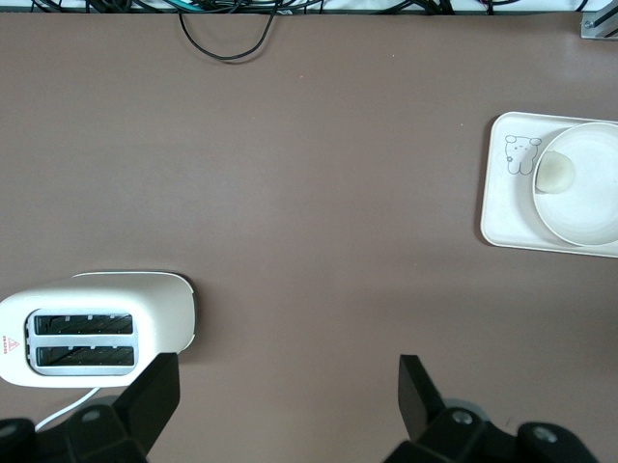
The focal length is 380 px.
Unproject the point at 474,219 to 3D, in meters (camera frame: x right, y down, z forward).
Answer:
(0.273, -0.027, 0.626)

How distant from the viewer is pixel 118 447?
85 millimetres

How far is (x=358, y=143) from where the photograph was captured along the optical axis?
2.042 ft

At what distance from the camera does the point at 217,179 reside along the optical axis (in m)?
0.626

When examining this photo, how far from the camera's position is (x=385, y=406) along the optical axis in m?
0.638

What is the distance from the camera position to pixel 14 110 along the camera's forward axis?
623 mm

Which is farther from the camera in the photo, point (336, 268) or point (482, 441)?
point (336, 268)

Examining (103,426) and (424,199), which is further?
(424,199)

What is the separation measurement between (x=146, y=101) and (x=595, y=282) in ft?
2.674

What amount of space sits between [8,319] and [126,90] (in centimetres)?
38.9

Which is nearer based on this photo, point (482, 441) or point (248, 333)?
point (482, 441)

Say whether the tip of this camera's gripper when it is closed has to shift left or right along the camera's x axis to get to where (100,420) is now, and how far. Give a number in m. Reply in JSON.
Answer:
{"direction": "left", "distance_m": 0.048}

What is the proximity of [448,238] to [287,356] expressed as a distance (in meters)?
0.337

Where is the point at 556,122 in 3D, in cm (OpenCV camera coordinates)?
(40.7, -18.8, 61.6)

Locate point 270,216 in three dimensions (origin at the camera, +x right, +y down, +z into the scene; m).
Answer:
(-0.069, -0.032, 0.628)

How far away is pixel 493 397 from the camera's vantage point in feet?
2.087

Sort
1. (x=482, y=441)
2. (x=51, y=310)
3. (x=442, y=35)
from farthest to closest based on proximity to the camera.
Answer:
1. (x=442, y=35)
2. (x=51, y=310)
3. (x=482, y=441)

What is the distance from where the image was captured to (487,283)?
62.9cm

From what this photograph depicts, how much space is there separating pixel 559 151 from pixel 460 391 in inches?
17.19

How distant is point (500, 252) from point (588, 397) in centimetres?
29.4

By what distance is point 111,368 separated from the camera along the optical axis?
48.3cm

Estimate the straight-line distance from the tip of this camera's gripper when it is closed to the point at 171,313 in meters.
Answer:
0.422

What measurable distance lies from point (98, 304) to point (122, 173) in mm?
242

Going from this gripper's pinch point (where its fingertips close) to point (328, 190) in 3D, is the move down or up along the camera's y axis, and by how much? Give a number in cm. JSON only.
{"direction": "up", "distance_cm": 13.8}

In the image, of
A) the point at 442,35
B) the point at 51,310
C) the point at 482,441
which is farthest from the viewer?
the point at 442,35

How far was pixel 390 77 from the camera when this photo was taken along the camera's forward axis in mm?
618

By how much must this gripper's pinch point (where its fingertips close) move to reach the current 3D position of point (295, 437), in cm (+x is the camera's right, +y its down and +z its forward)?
(-1.7, 28.6, 47.7)
